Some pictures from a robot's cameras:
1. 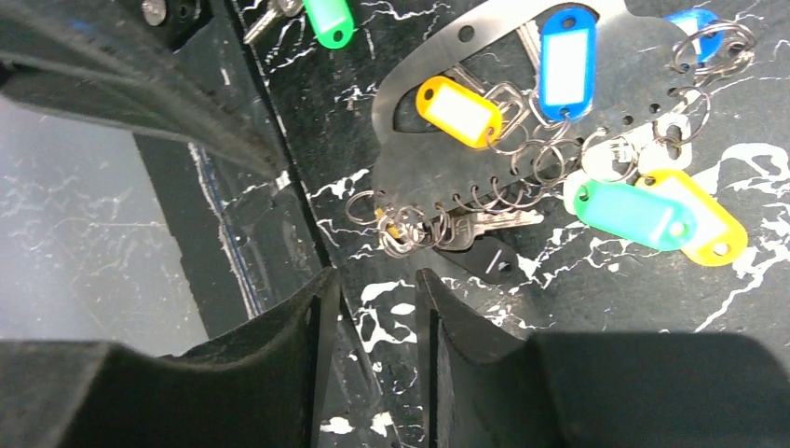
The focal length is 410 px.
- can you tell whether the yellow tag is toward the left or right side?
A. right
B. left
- A. right
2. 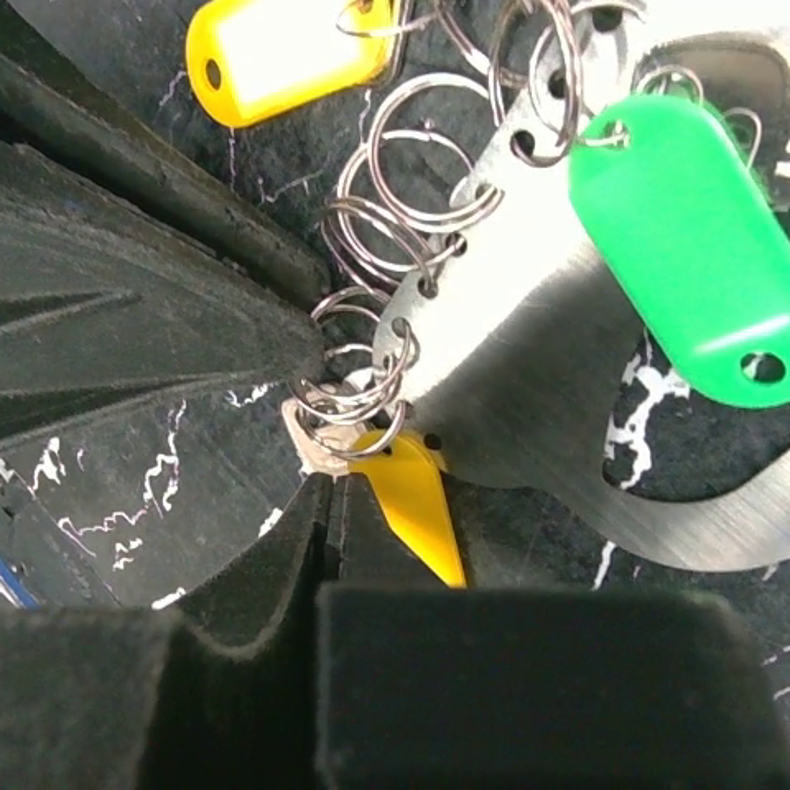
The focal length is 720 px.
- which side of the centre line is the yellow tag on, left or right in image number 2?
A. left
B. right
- A. left
